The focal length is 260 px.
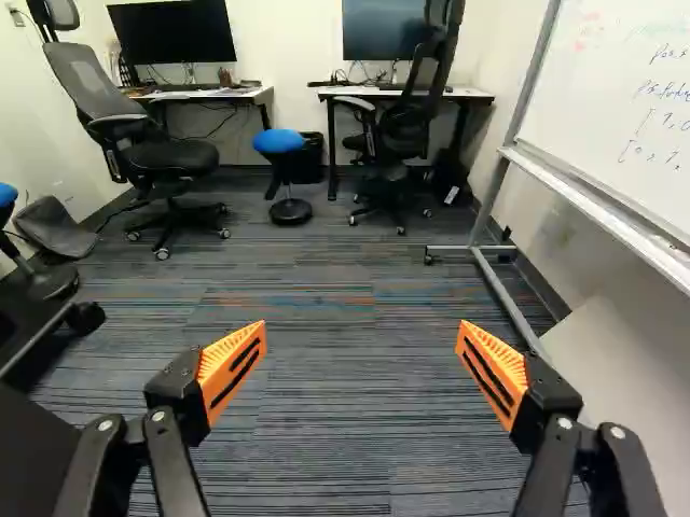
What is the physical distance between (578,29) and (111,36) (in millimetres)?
2834

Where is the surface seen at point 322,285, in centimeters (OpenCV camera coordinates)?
(-17.3, 8.9, 142.5)

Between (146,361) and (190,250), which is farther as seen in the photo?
(190,250)

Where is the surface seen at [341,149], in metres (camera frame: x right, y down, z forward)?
(-0.124, -1.169, 2.476)

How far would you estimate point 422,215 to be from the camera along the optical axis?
6.678 feet

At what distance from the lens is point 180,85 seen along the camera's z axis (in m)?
2.012

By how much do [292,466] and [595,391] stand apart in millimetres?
1039

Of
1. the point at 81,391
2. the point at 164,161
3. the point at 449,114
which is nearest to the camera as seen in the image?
the point at 81,391

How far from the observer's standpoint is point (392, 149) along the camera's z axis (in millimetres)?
1534

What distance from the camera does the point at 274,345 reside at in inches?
44.84

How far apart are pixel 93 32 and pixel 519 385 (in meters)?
3.007

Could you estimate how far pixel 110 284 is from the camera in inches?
55.34

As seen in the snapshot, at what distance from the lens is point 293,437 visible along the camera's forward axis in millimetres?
868

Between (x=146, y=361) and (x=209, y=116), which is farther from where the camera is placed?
(x=209, y=116)

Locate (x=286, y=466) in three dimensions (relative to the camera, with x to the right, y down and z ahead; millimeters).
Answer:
(-216, 628, 808)

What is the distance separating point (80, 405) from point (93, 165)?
1830mm

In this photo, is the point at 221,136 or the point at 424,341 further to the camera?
the point at 221,136

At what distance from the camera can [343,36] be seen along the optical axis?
70.27 inches

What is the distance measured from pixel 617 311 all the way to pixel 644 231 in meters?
0.372

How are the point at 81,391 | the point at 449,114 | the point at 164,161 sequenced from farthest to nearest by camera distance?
the point at 449,114
the point at 164,161
the point at 81,391

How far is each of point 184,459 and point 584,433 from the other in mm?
153

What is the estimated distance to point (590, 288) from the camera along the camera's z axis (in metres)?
1.063

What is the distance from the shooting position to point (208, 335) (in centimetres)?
117.1
